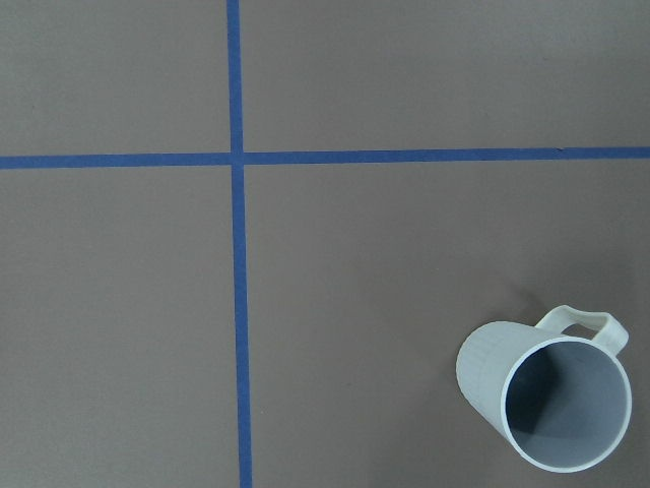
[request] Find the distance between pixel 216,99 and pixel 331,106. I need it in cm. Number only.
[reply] 9.1
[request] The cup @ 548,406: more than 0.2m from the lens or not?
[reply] Yes
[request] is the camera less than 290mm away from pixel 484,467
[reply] No
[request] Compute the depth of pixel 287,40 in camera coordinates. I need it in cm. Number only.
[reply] 37.8
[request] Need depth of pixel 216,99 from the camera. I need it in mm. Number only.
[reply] 374
